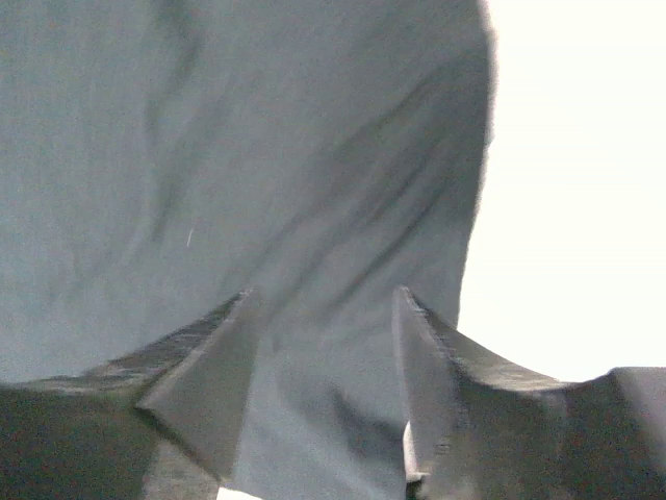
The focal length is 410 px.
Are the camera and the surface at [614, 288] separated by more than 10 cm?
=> yes
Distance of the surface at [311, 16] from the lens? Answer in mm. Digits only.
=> 158
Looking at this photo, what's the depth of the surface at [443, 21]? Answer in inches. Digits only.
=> 5.9
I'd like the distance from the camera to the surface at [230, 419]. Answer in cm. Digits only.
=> 11.2
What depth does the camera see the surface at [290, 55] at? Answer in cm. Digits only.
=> 16.6
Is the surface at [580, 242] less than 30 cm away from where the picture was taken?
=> yes
